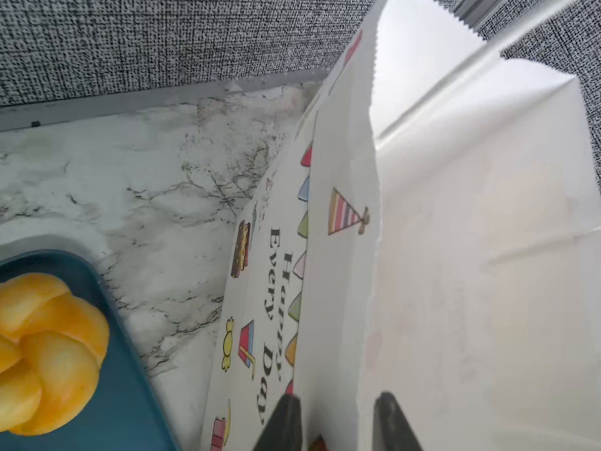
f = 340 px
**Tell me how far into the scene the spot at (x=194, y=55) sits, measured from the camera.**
around 35.0 cm

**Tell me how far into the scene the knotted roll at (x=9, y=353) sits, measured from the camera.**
around 22.4 cm

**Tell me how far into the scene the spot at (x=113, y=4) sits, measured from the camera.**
around 27.3 cm

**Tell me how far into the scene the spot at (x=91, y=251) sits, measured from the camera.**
around 28.5 cm

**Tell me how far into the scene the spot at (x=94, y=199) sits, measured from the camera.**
around 29.6 cm

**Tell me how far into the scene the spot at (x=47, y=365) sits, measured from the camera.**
around 22.5 cm

